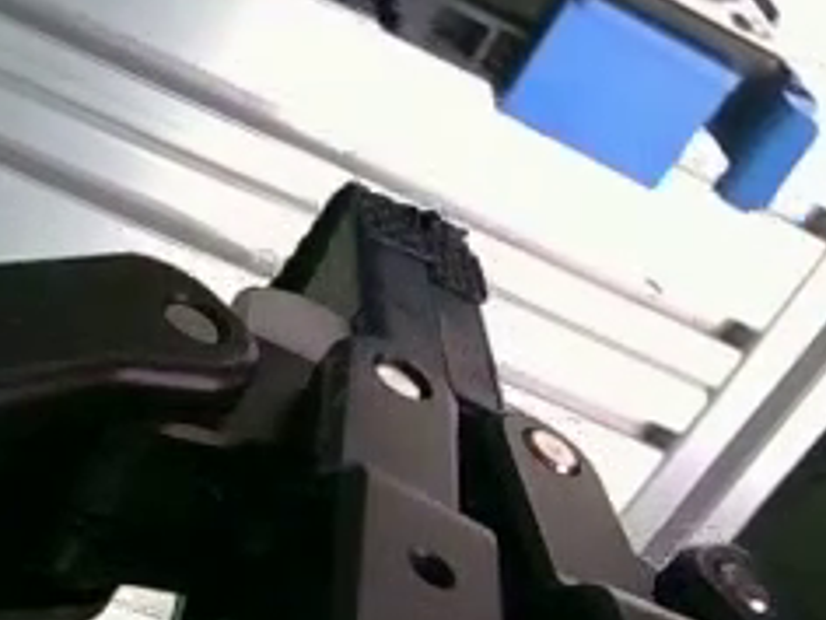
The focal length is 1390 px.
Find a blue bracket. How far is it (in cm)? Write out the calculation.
Pixel: (607, 82)
Edge pixels: (534, 50), (792, 168)
Size in pixels = sqrt((792 - 534)^2 + (168 - 50)^2) = 284 px
Actual size ≈ 3.8 cm
Depth = focal length * actual size / size in pixels = 1390 * 3.8 / 284 = 18.6 cm
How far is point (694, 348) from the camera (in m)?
0.40
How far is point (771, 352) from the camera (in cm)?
39.5
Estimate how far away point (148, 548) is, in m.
0.11
